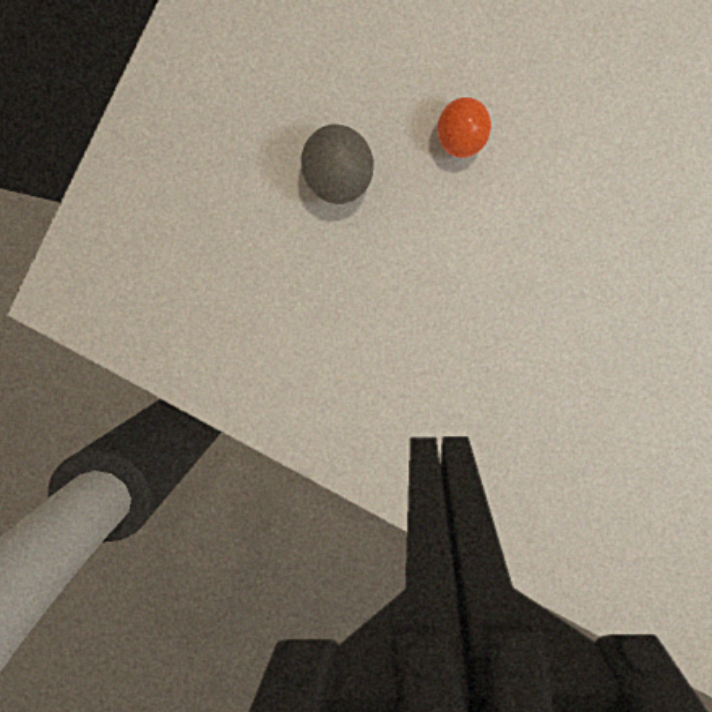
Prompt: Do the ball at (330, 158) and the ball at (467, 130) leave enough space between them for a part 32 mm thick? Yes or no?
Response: Yes.

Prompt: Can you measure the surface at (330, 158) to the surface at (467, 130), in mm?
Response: 108

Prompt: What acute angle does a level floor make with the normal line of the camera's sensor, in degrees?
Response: 80

